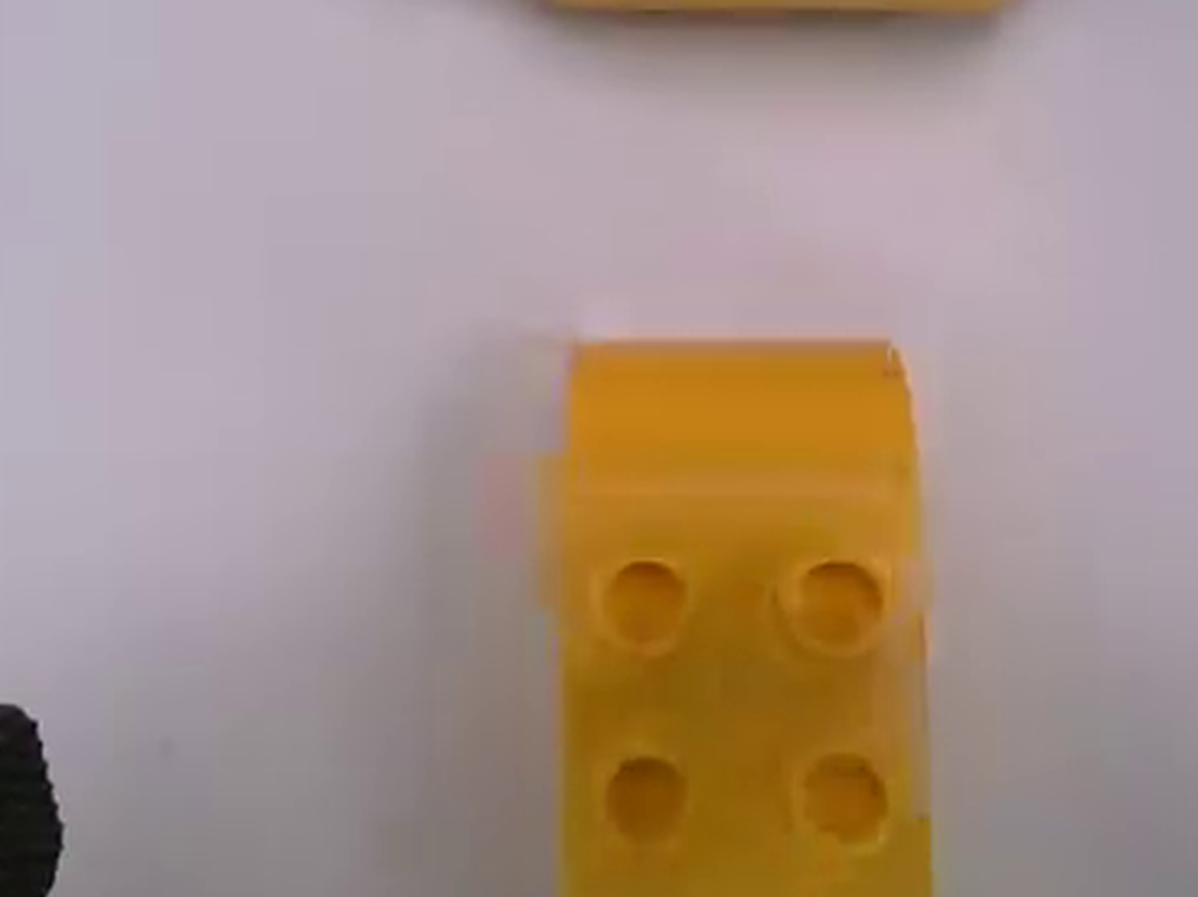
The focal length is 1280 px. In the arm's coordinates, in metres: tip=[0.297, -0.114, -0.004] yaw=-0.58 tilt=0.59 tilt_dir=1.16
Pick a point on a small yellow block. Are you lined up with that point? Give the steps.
Small yellow block: at (745, 738)
Spot straight below the gripper: (681, 736)
Error right in the picture ~ 0.005 m
Error up in the picture ~ 0.000 m
Picture right, in the arm's axes = (cos(yaw), sin(yaw)) = (cos(-0.58), sin(-0.58)) = (0.836, -0.548)
Picture up, in the arm's axes = (-sin(yaw), cos(yaw)) = (0.548, 0.836)
Move = error right * picture right + error up * picture up = 0.005 * (0.836, -0.548) + 0.000 * (0.548, 0.836) = (0.004, -0.003) m
Target = tip + move = (0.297, -0.114) + (0.004, -0.003) = (0.301, -0.117) m
Length of the move = sqrt(0.004**2 + (-0.003)**2) = 0.005 m
Lined up (within 0.02 m)? 0.005 < 0.02, so yes
